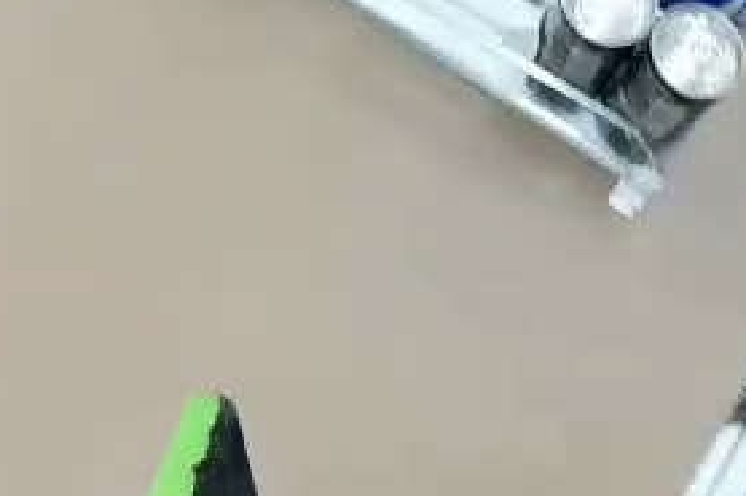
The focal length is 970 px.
the silver-topped can at pixel <690, 65> measured width (inches) = 1.8
